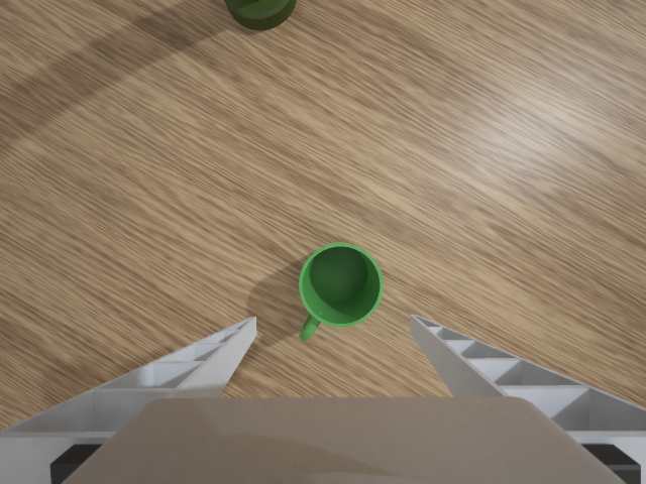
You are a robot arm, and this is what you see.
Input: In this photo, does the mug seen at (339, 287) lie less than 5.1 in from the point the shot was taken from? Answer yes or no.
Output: no
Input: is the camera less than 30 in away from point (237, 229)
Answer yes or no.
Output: yes
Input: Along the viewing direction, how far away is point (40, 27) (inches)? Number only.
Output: 13.2
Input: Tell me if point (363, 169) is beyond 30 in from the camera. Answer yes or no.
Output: no
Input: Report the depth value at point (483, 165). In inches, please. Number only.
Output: 12.3
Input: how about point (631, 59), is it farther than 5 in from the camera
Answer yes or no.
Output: yes
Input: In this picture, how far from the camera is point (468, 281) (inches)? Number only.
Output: 12.4
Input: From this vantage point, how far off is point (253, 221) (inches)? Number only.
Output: 12.8
